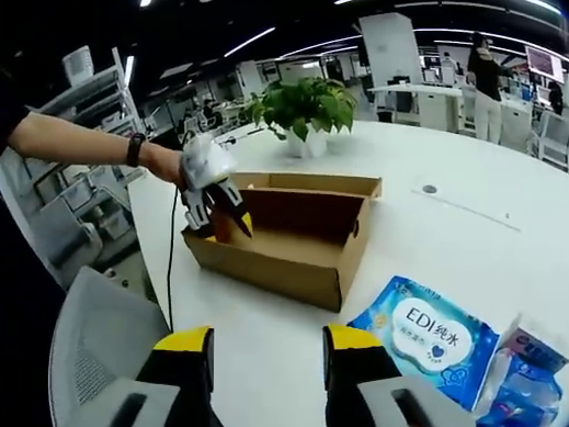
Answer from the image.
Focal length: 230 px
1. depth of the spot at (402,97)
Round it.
Approximately 363 cm.
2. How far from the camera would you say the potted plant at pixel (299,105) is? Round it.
It's roughly 67 cm from the lens.
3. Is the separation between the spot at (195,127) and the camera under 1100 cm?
yes
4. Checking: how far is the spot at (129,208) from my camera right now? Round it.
Close to 95 cm.
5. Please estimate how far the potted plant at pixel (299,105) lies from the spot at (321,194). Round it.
~41 cm
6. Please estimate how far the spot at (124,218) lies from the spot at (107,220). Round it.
About 20 cm apart.
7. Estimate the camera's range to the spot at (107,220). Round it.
Roughly 196 cm from the viewpoint.
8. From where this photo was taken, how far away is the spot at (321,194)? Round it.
Close to 39 cm.
